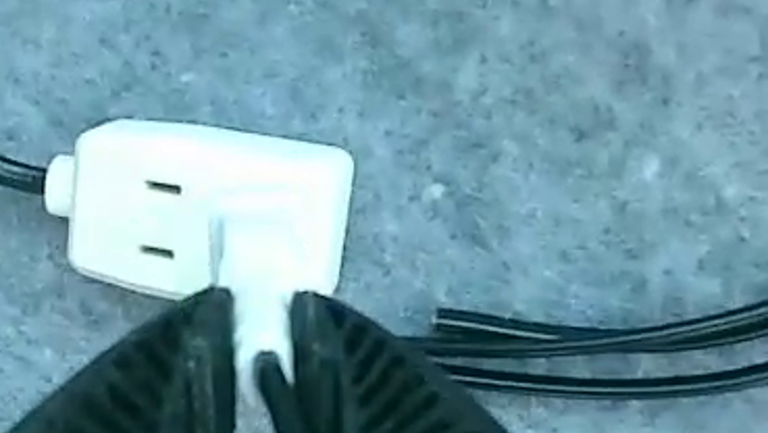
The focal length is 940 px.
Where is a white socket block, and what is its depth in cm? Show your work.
Location: (188, 196)
Opposite edges: (44, 191), (345, 234)
Apparent span = sqrt((345 - 44)^2 + (234 - 191)^2) = 304 px
Real span: about 5.8 cm
Distance = focal length * real span / apparent span = 940 * 5.8 / 304 = 17.9 cm
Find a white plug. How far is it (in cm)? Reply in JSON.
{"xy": [269, 263], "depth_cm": 14.0}
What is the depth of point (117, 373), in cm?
10.6
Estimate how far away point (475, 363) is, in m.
0.180
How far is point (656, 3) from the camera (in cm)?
16.2
